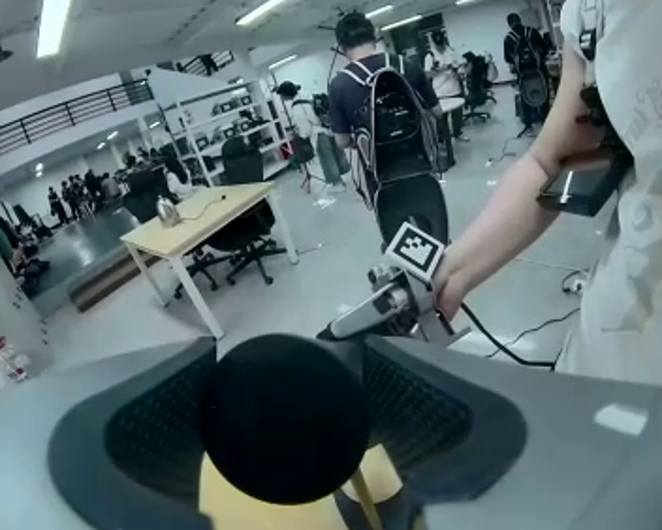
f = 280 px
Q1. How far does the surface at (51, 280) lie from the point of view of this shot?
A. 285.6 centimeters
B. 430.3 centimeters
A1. A.

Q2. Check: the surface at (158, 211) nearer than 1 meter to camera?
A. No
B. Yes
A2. A.

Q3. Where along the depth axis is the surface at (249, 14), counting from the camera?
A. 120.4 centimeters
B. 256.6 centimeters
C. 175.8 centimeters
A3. B.

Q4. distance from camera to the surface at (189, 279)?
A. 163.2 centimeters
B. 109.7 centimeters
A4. A.

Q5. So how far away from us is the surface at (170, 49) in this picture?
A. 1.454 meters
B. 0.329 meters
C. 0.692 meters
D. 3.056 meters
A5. D.

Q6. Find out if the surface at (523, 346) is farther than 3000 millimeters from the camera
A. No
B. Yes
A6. A.

